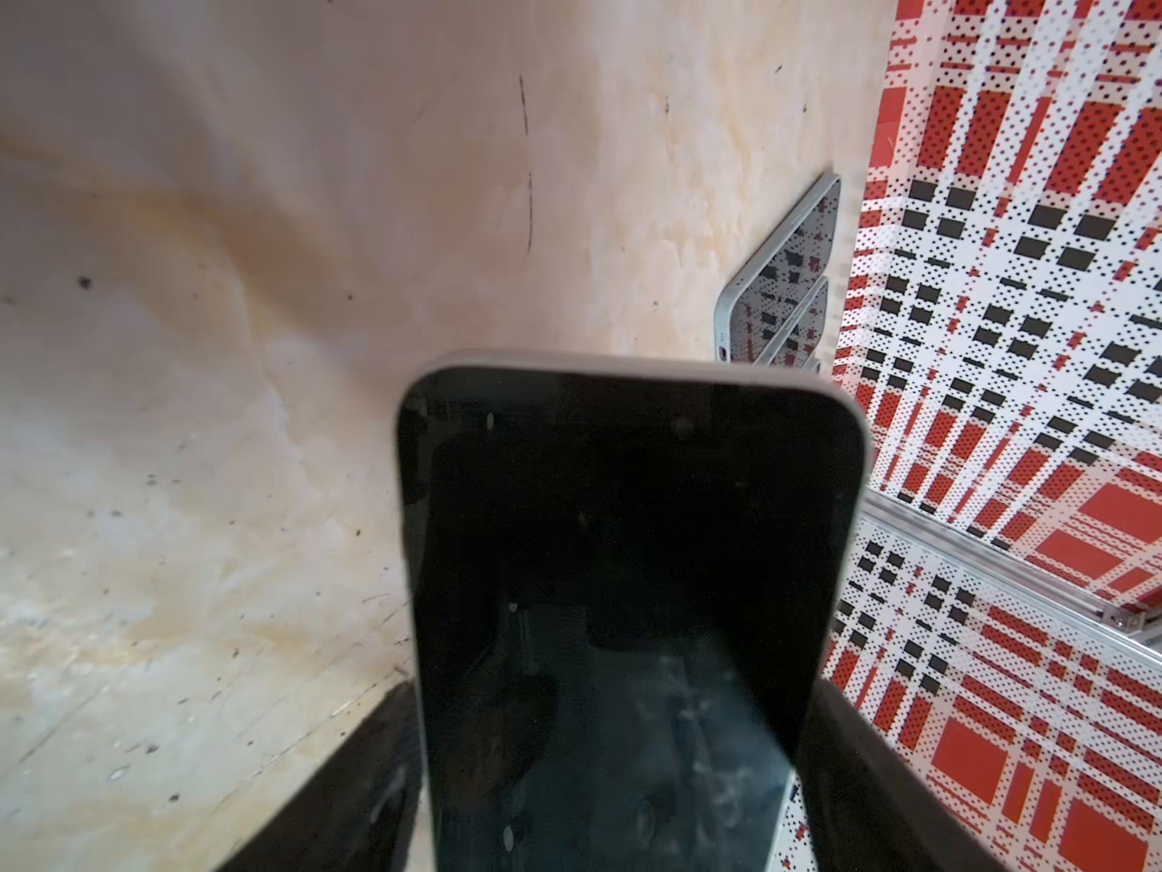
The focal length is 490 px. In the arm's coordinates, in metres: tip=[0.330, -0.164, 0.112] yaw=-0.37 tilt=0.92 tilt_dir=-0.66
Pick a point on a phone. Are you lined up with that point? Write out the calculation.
Phone: pixel (579, 761)
Spot straight below the gripper: (607, 715)
Gap right in the image: about -0.008 m
Gap up in the image: about -0.001 m
Image right, in the arm's axes = (cos(yaw), sin(yaw)) = (cos(-0.37), sin(-0.37)) = (0.932, -0.362)
Image up, in the arm's axes = (-sin(yaw), cos(yaw)) = (0.362, 0.932)
Move = gap right * image right + gap up * image up = -0.008 * (0.932, -0.362) + (-0.001) * (0.362, 0.932) = (-0.008, 0.002) m
Goal = tip + move = (0.330, -0.164) + (-0.008, 0.002) = (0.322, -0.162) m
Distance to move = sqrt((-0.008)^2 + 0.002^2) = 0.008 m
Lined up (within 0.02 m)? 0.008 < 0.02, so yes
